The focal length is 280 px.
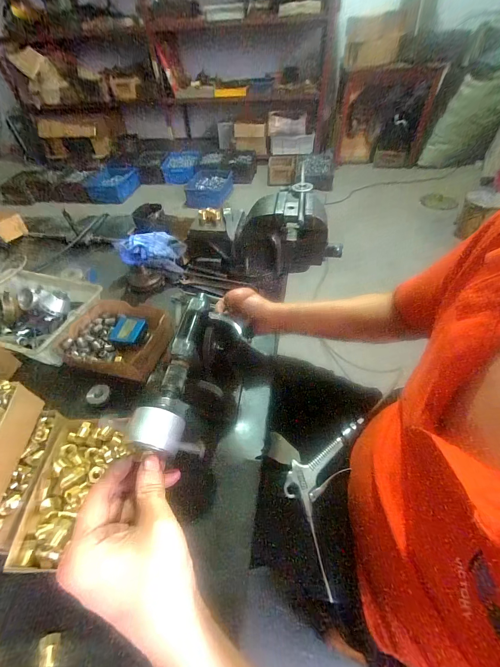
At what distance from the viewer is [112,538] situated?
182 mm

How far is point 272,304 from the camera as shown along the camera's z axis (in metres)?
0.45

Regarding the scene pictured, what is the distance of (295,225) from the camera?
0.56m

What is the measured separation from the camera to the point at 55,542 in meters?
0.28

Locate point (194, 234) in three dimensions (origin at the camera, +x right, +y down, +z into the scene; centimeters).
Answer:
(-12.1, -21.4, 59.7)

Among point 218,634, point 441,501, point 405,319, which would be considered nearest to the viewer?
point 218,634

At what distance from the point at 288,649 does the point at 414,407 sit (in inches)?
33.01

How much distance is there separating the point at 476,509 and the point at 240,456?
286 mm

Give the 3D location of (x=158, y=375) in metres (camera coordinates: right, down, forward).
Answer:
(-0.161, 0.073, 0.484)

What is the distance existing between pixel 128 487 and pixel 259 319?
295 mm

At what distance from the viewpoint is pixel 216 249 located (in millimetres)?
615

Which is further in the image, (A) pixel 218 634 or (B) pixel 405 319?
(B) pixel 405 319

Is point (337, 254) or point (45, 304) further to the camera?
point (337, 254)

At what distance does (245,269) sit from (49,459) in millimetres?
494

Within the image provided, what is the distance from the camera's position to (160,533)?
0.603 feet

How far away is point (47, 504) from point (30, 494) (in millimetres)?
35

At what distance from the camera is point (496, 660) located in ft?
0.52

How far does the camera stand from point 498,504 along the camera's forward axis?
144mm

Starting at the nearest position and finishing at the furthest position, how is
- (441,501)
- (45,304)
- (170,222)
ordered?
(441,501)
(45,304)
(170,222)

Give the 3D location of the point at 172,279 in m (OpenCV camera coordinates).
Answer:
(-0.178, -0.126, 0.638)

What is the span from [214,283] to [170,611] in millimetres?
551

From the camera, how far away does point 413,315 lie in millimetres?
422
